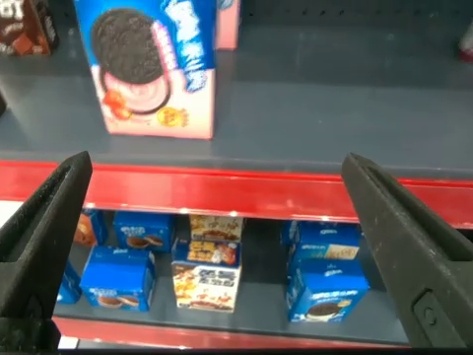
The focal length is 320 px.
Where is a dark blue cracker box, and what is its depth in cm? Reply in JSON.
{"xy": [119, 274], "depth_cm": 55.2}
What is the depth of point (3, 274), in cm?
7.2
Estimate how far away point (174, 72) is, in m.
0.25
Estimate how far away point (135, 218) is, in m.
0.63
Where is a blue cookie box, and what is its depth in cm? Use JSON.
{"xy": [139, 225], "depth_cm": 62.3}
